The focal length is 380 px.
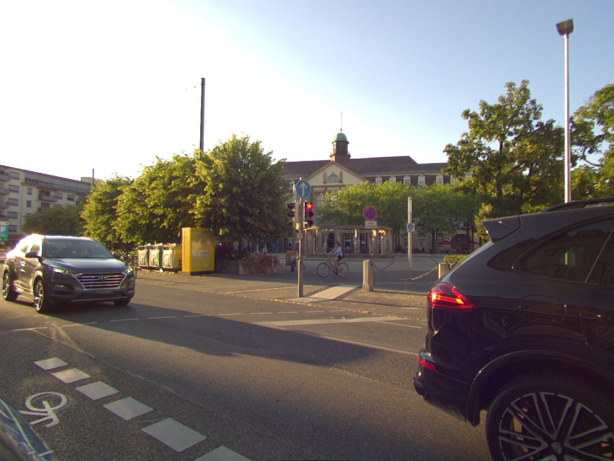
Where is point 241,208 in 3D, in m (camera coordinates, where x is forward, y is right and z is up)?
(19.56, -3.31, 1.07)

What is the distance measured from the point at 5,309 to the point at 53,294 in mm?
1489

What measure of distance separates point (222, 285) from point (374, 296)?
7.11m

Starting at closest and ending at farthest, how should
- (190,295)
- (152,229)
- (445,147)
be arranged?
(190,295), (445,147), (152,229)

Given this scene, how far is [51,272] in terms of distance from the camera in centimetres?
837

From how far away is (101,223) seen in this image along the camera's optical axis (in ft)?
112

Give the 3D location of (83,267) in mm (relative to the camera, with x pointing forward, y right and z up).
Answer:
(8723, -5006, -809)

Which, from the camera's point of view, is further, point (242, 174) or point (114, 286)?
point (242, 174)

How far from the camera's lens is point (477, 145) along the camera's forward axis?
15.6 meters

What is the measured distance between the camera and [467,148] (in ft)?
50.5

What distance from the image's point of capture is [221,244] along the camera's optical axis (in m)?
20.5

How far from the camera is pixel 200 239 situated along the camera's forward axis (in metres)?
20.5

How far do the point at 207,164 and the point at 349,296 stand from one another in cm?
1325

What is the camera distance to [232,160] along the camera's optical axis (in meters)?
20.5

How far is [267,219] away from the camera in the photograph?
65.8 feet

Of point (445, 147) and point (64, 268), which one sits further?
point (445, 147)

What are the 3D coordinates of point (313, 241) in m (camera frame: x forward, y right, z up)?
(48.34, 0.86, -1.29)

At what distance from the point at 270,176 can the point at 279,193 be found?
1.04m

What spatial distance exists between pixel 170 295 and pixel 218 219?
7.42 meters

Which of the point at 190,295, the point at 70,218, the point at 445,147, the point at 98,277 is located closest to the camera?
the point at 98,277

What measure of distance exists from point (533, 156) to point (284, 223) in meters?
12.1

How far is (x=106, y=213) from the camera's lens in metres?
33.8

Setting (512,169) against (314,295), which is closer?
(314,295)
